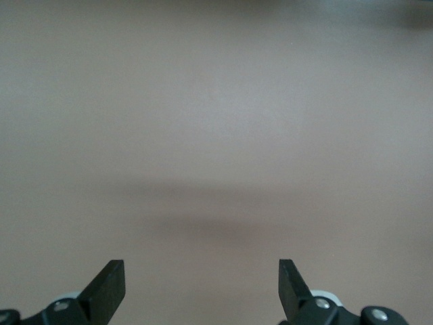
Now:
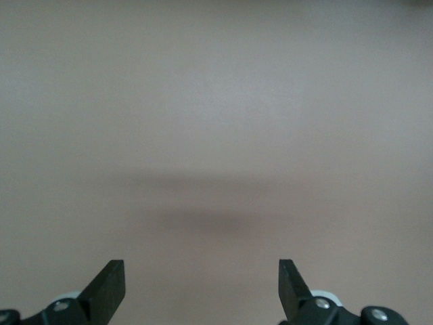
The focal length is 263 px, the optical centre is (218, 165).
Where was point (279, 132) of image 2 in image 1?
[281, 145]
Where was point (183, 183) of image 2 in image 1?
[186, 191]
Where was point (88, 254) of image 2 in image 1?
[90, 258]
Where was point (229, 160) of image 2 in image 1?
[231, 170]
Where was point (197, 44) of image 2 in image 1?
[204, 58]
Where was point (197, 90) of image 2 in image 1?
[202, 102]
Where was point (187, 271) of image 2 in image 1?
[187, 278]
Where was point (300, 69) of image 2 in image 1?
[302, 85]
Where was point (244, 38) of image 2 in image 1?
[250, 54]
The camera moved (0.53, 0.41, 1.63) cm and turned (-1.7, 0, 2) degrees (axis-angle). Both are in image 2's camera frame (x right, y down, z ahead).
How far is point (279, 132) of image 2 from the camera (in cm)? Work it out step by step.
In image 1: (281, 145)
Lens distortion: small
Without the rotation = (281, 145) rotated by (1.7, 0, -2) degrees = (280, 135)
Disparity in y = 135 - 132 = 3 px, too small to triangulate
Depth ≈ 51.9 cm
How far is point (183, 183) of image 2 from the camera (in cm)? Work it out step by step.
In image 1: (186, 191)
Lens distortion: small
Without the rotation = (186, 191) rotated by (1.7, 0, -2) degrees = (187, 184)
Disparity in x = 187 - 183 = 4 px, too small to triangulate
Depth ≈ 53.1 cm
